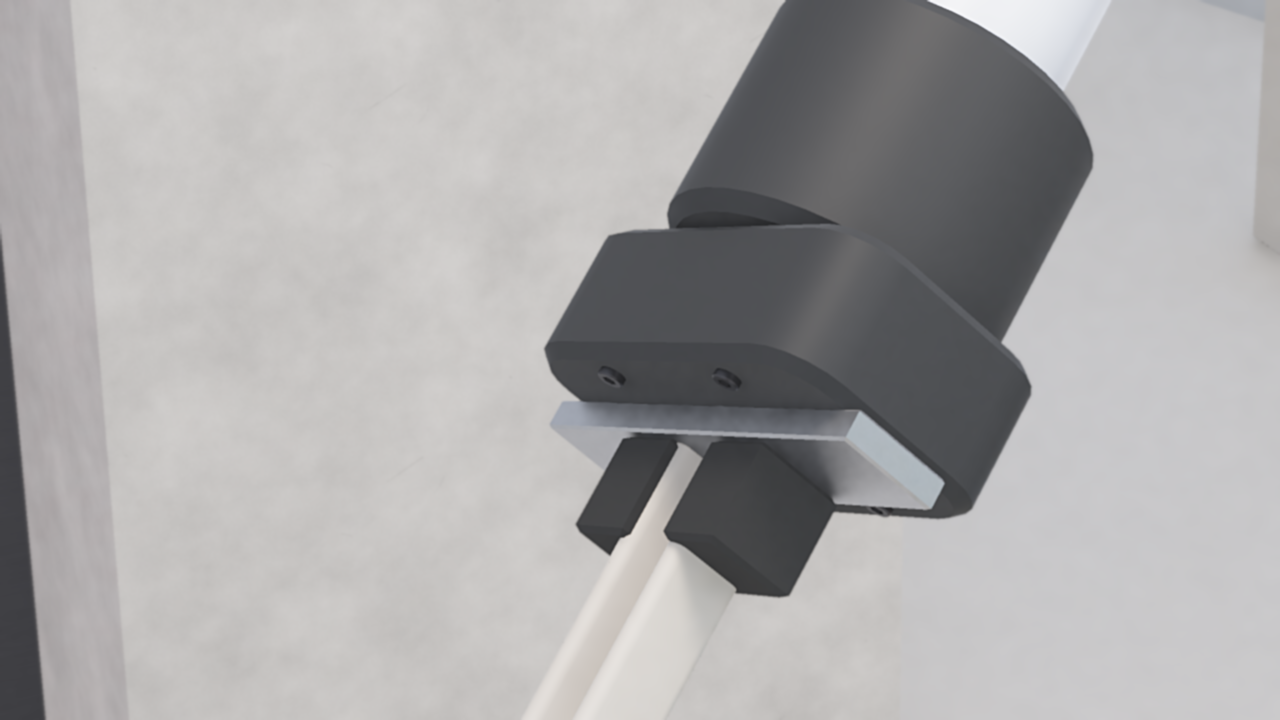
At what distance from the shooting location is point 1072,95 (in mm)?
4007

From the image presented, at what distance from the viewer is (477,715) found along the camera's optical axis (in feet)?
7.257

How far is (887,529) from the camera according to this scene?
2276 mm

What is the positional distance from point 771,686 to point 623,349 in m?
1.607

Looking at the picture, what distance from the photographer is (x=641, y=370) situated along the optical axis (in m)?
0.693

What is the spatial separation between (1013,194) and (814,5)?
0.049m

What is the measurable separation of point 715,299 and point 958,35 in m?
0.063

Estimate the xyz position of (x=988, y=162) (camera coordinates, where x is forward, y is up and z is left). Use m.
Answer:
(0.687, 0.034, -0.060)

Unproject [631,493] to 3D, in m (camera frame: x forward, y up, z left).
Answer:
(0.694, -0.023, 0.001)

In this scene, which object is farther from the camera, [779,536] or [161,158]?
[161,158]

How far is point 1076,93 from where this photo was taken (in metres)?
4.011

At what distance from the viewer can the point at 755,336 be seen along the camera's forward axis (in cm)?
66.2

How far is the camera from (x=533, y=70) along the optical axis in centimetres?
206.5

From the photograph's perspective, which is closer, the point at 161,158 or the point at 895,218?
the point at 895,218

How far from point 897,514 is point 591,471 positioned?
1487 mm

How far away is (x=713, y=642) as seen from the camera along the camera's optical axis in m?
2.258

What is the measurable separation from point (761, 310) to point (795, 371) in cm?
1.4

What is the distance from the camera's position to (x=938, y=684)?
297.0 cm

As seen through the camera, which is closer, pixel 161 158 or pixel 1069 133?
pixel 1069 133

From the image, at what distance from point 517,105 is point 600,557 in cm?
27.7

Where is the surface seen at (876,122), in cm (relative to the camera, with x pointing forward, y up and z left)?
(68.4, 4.0, -4.0)
